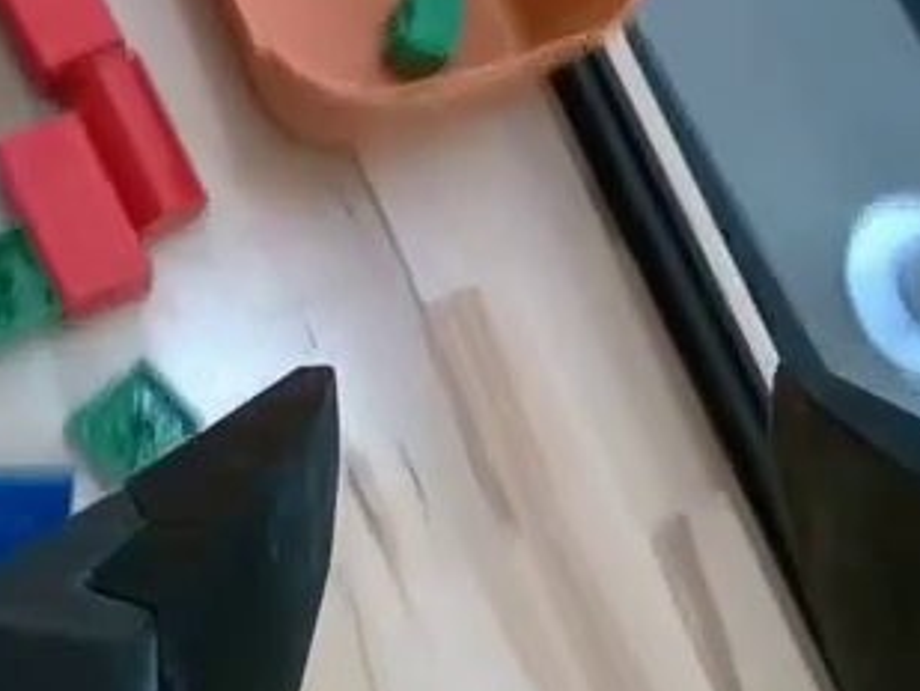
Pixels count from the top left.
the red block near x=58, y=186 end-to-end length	6.4 centimeters.
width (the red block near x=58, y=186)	2.7 centimeters.
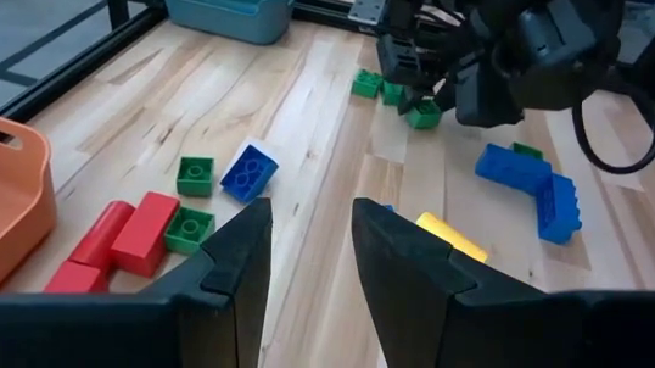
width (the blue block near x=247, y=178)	5.0 centimeters.
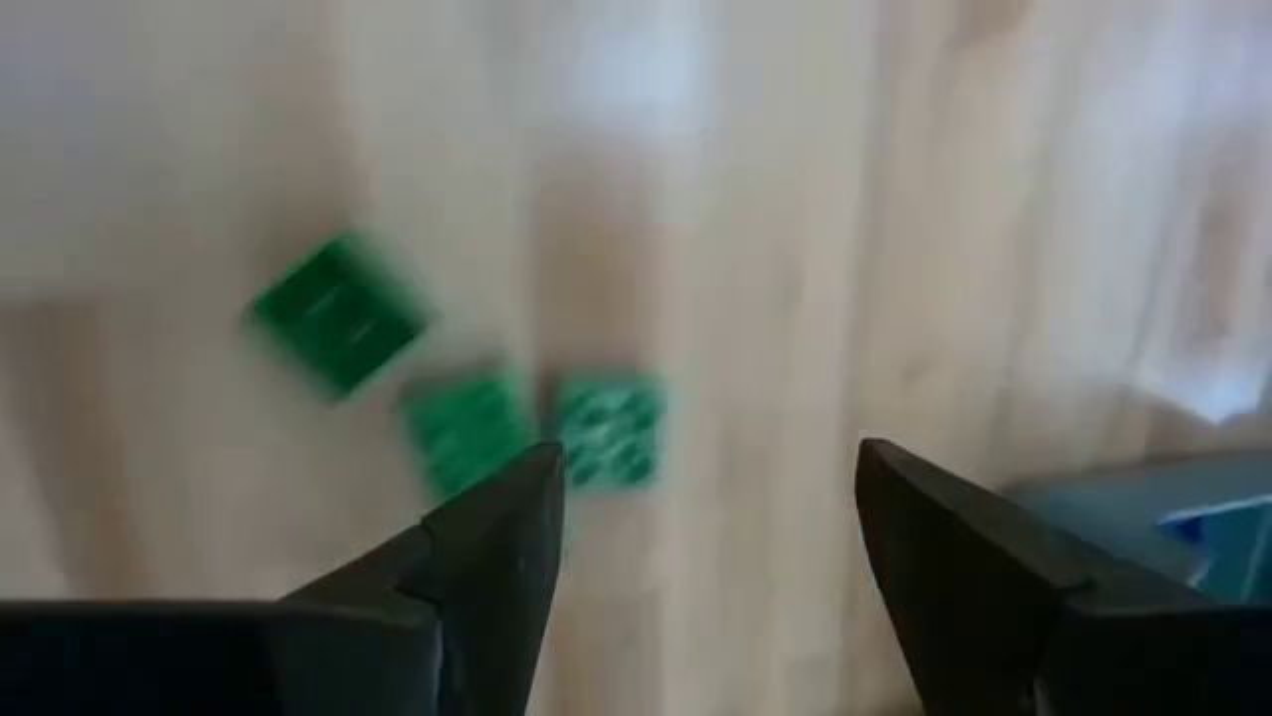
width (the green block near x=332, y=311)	2.9 centimeters.
